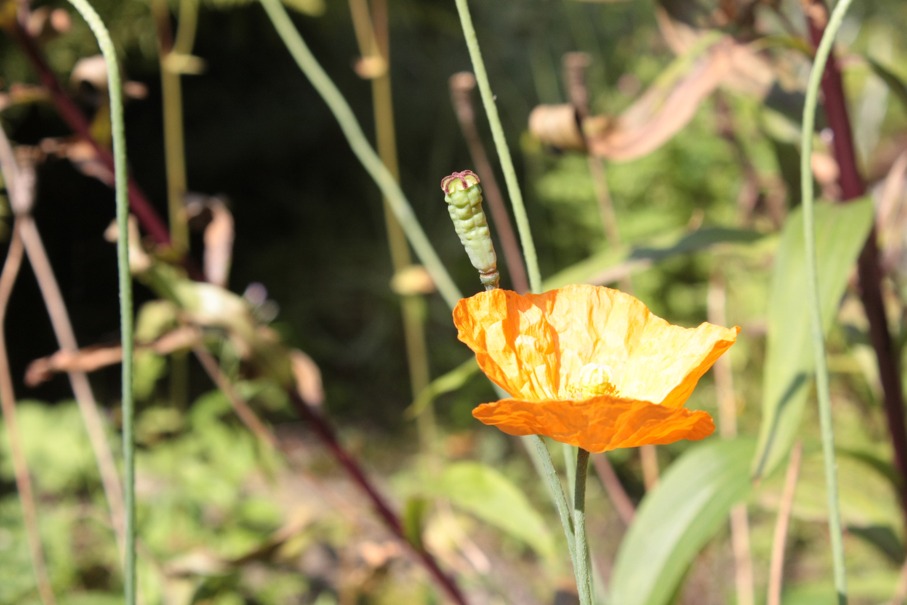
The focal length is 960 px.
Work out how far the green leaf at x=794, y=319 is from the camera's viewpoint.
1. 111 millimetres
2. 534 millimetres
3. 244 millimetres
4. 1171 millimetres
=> 3
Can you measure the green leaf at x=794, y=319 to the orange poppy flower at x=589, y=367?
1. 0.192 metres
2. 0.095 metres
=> 2
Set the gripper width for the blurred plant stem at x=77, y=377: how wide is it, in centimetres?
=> 0.5 centimetres
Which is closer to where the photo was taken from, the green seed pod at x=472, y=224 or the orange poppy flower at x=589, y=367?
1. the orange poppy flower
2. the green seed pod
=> 2
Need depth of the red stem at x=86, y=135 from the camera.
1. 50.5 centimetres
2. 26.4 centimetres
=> 2
